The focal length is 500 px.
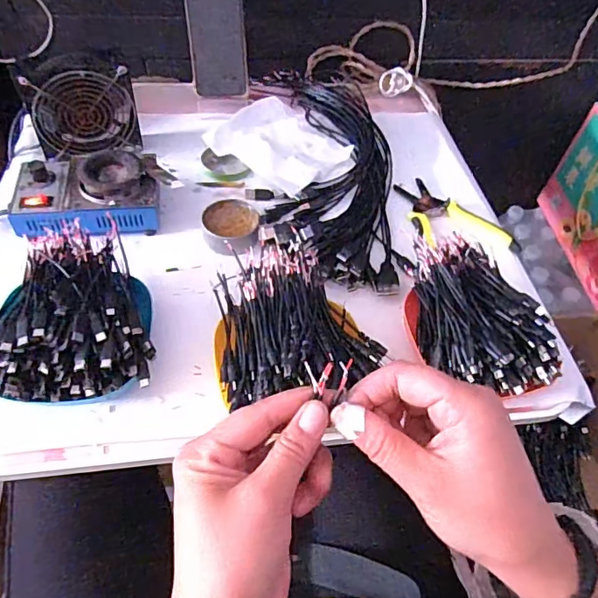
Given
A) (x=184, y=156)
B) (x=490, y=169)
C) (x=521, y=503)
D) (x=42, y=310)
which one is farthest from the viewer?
(x=490, y=169)

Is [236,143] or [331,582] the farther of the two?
[236,143]

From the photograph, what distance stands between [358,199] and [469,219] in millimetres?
140

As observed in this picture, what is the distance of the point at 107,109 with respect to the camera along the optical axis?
0.604 metres

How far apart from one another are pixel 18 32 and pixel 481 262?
0.680 m

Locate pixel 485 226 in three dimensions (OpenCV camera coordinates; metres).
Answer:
(0.228, -0.088, 0.607)

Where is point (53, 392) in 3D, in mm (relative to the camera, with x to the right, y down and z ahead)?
(-201, 76, 407)

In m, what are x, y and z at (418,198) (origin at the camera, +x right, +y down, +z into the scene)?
(0.152, -0.128, 0.635)

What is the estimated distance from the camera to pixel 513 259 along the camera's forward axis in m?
0.584

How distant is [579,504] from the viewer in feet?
2.155

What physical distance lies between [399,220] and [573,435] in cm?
39.7

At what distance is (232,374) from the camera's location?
1.397 feet

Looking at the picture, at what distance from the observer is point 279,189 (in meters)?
0.614

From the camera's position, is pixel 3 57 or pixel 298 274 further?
pixel 3 57

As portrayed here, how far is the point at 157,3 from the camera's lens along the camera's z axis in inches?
28.22

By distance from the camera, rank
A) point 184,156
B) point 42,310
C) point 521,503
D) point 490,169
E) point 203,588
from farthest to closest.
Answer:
1. point 490,169
2. point 184,156
3. point 42,310
4. point 521,503
5. point 203,588

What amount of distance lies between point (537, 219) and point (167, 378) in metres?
0.912

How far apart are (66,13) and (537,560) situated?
0.809 metres

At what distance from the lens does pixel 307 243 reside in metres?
0.527

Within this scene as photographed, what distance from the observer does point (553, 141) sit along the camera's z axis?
1006 millimetres

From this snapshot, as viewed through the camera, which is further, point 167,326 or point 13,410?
point 167,326

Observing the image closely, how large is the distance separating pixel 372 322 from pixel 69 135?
432 mm

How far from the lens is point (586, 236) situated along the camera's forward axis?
93.6 cm
